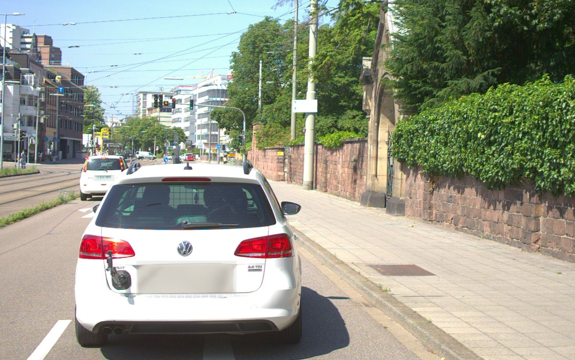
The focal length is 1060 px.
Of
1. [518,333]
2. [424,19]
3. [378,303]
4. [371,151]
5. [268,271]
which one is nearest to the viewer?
[268,271]

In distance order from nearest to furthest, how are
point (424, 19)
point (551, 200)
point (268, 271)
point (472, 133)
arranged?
point (268, 271) < point (551, 200) < point (472, 133) < point (424, 19)

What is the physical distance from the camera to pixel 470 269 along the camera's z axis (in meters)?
13.1

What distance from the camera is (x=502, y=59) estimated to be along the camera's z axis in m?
24.5

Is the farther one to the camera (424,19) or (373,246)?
(424,19)

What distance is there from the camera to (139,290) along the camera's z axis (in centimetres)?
701

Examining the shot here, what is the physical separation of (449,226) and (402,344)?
40.0 ft

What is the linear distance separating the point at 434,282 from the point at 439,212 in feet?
33.6

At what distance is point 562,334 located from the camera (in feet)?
27.2

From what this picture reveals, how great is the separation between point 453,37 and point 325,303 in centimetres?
1244

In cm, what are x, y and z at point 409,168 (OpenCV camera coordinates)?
(285, -27, 2490)

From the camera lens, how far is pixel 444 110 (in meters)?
20.9

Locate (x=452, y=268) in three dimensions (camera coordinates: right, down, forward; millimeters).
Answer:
(2110, 1122, 13590)

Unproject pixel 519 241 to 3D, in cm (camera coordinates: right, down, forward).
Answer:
(357, 94, 1632)

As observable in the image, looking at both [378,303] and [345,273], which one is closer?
[378,303]

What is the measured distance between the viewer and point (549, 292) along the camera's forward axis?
11.2 m

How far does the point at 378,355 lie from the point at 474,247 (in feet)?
29.5

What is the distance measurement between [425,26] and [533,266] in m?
9.73

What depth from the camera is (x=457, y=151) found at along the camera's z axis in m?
19.8

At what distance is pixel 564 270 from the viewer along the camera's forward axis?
1329 centimetres

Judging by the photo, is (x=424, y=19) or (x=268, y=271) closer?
(x=268, y=271)

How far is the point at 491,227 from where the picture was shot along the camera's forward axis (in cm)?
1844

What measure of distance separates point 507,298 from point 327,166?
99.1 feet
